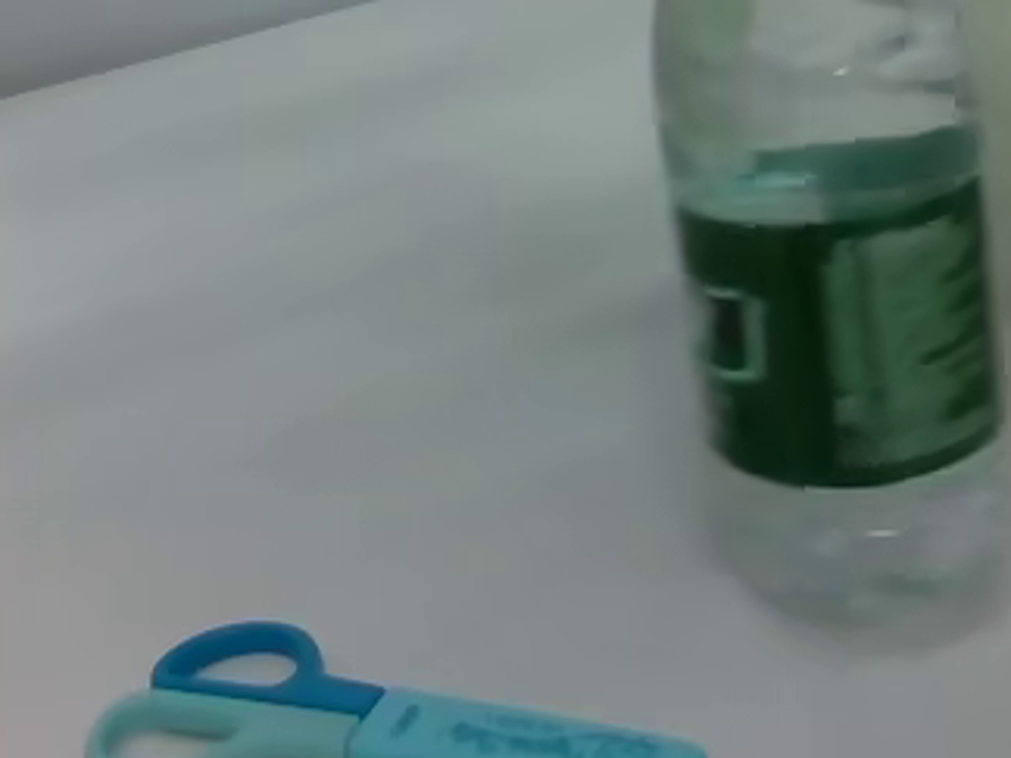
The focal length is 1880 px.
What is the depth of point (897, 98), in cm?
33.5
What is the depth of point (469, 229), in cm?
60.7
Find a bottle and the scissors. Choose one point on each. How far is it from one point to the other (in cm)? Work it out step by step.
Bottle: at (809, 79), depth ≈ 33.3 cm
Scissors: at (326, 725), depth ≈ 35.9 cm
Gap across the image ≈ 15.1 cm
Depth gap = 35.9 - 33.3 = 2.6 cm
Total distance = √(gap across the image² + depth gap²) = √(15.1² + 2.6²) = 15.3 cm
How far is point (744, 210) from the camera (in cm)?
34.1
